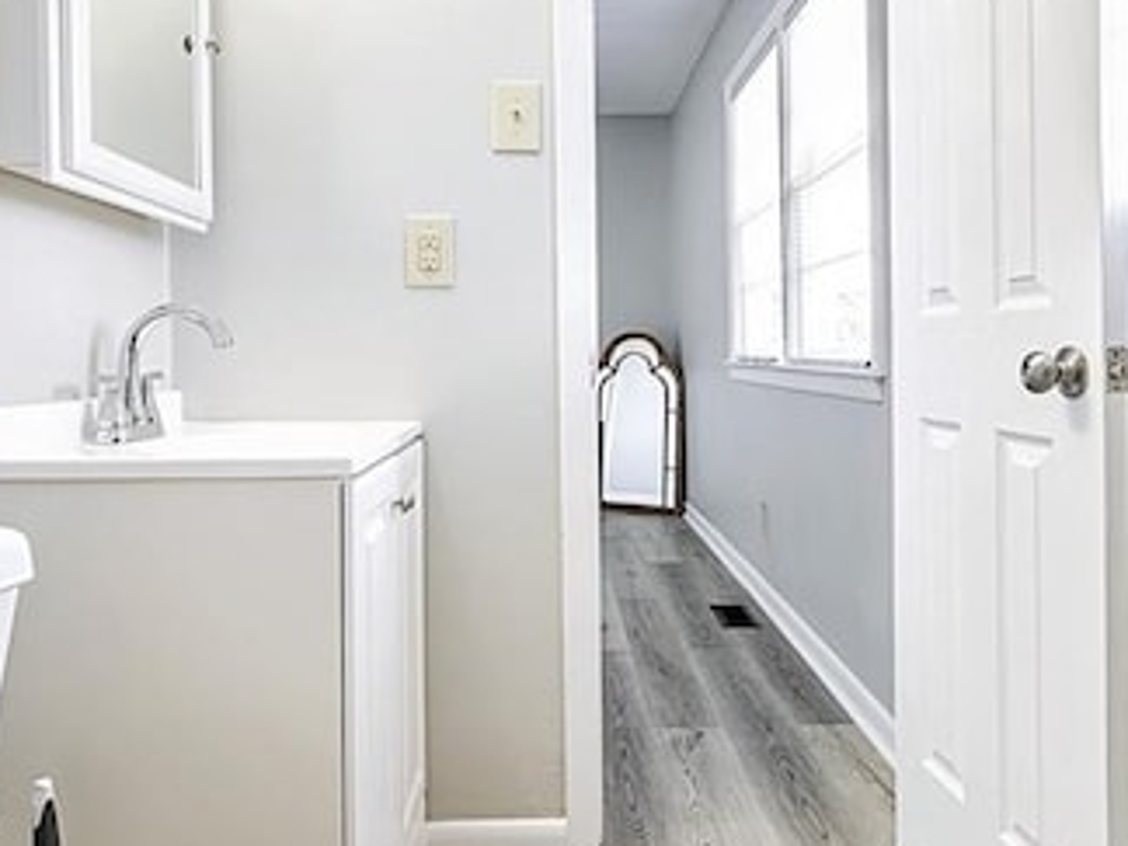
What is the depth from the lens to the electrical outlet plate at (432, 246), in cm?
192.4
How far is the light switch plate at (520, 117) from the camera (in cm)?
191.5
